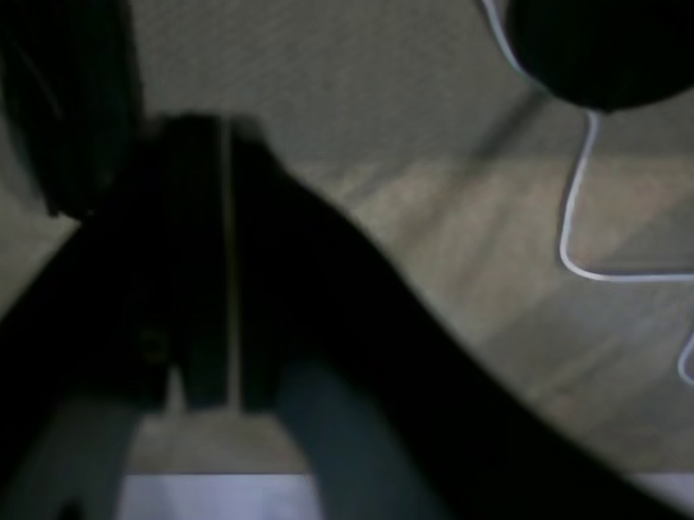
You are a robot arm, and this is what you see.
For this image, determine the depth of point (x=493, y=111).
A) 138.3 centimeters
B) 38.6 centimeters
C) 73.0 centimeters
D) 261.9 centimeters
C
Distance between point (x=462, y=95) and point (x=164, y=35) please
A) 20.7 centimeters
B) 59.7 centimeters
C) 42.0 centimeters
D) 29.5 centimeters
D
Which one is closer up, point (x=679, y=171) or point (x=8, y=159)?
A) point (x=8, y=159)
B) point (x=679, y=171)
A
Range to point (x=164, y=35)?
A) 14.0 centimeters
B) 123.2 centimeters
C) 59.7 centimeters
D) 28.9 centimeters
C
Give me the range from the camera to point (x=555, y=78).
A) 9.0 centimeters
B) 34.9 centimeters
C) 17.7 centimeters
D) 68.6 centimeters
D
